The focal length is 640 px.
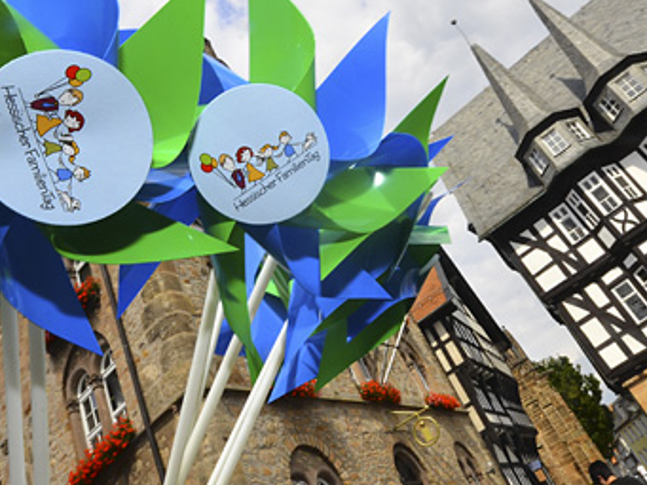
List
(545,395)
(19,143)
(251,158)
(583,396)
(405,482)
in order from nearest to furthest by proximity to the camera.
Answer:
(19,143) < (251,158) < (405,482) < (545,395) < (583,396)

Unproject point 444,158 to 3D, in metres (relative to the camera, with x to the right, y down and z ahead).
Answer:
(4.69, -3.25, 24.48)

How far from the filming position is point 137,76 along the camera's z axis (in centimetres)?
132

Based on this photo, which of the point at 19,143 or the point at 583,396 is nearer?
the point at 19,143

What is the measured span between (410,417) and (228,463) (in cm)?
1153

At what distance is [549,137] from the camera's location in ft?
67.9

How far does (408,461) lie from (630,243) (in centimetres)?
1032

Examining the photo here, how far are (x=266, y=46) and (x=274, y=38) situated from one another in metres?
0.03

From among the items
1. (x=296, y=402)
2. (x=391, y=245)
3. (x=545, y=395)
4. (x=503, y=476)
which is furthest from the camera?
(x=545, y=395)

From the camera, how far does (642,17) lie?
23.2m

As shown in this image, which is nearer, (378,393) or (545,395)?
(378,393)

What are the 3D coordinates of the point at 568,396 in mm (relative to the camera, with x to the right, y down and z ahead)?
(12182, 7680, 31559)

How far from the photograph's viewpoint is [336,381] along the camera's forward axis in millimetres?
11384

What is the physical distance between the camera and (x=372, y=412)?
11.6 metres

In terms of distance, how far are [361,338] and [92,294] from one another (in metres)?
9.03

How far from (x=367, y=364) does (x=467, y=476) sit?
3.54 m

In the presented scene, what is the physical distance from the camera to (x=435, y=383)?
16.6 m

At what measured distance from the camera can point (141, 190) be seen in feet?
4.40

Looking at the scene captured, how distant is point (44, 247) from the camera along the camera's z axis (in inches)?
50.0

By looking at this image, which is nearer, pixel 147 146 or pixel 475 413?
pixel 147 146

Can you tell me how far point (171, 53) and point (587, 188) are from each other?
20.0 metres

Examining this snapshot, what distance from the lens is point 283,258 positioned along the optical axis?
4.94 feet

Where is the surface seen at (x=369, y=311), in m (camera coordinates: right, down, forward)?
(0.12, 0.18, 1.69)
